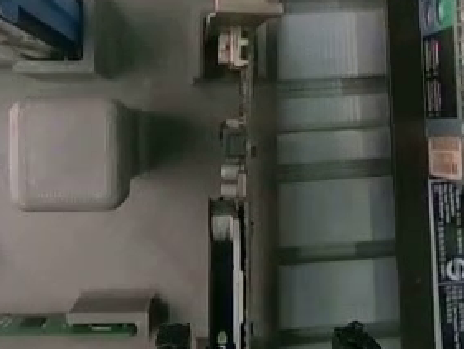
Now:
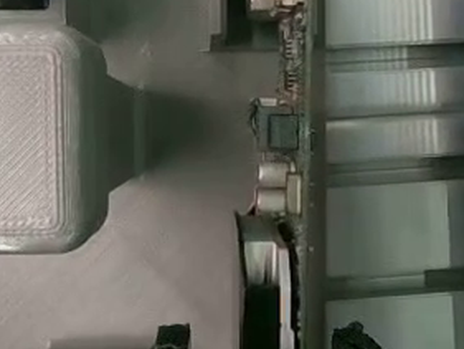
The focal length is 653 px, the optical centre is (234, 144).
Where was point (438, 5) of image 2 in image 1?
[361, 48]
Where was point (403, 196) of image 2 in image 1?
[336, 188]
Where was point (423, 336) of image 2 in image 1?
[351, 291]
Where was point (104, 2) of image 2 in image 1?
[118, 48]
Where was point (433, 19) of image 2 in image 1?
[358, 58]
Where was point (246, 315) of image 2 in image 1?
[212, 261]
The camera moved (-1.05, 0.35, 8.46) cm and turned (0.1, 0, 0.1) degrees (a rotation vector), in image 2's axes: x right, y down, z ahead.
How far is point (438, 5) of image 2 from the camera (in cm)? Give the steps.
Match in image 1: (361, 48)
Lens distortion: small
Without the rotation = (361, 48) rotated by (-0.1, 0, -0.1) degrees = (361, 49)
Shift in x = 361 - 438 = -77 px
Pixels from centre = 361 - 234 = 127 px
Depth = (focal length * move right - pixels from centre * move ahead) / shift = (653 * (-1.05) - 127 * 8.46) / (-77) = (-685.65 - 1074.42) / (-77) = -1760.07 / (-77) = 22.9 cm
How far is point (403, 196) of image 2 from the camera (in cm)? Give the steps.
Match in image 1: (336, 188)
Lens distortion: small
Without the rotation = (336, 188) rotated by (-0.1, 0, -0.1) degrees = (336, 189)
Shift in x = 336 - 403 = -67 px
Pixels from centre = 336 - 234 = 102 px
Depth = (focal length * move right - pixels from centre * move ahead) / shift = (653 * (-1.05) - 102 * 8.46) / (-67) = (-685.65 - 862.92) / (-67) = -1548.57 / (-67) = 23.1 cm
